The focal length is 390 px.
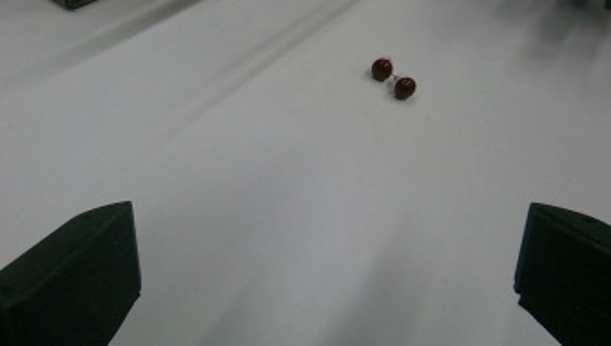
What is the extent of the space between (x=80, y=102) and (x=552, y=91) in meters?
0.260

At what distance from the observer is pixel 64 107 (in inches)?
6.86

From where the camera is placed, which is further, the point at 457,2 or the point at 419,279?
the point at 457,2

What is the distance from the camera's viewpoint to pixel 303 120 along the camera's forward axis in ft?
0.632

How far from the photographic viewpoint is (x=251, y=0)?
0.257 metres

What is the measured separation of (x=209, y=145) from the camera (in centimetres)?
17.3

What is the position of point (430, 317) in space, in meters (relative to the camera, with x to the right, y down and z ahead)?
(0.044, 0.051, 0.138)

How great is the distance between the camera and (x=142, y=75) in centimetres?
19.6

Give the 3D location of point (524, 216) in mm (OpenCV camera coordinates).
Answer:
(96, 19, 175)

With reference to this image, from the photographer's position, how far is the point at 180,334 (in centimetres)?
12.1

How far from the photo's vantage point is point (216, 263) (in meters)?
0.139

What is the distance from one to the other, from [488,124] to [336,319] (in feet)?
0.460

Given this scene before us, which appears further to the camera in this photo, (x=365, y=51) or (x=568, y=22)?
(x=568, y=22)

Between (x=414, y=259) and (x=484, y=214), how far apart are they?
4.4 centimetres

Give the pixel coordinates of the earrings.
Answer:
(403, 89)

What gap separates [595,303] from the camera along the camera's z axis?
7.1 cm

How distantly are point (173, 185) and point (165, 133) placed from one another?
0.030 meters

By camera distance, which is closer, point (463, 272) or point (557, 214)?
point (557, 214)
